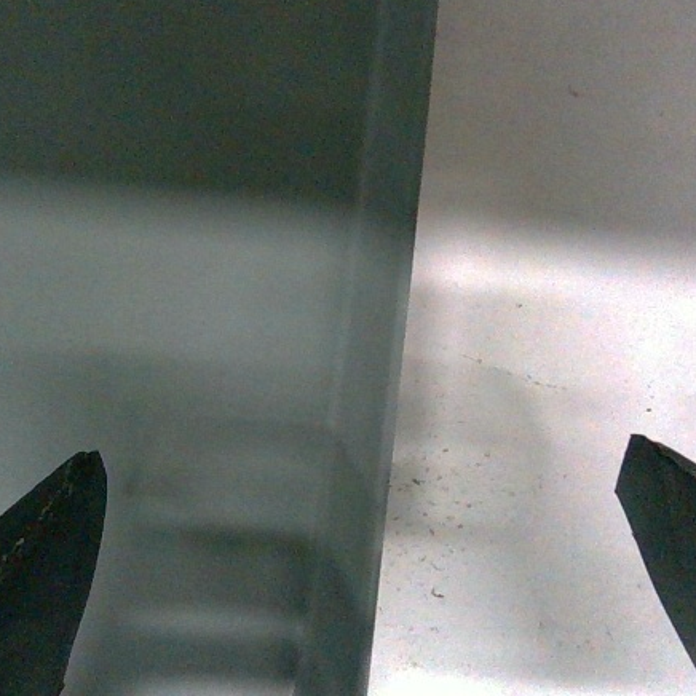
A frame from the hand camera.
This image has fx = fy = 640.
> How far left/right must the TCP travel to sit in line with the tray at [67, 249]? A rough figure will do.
left by 5 cm
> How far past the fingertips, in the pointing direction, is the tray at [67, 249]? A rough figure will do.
3 cm
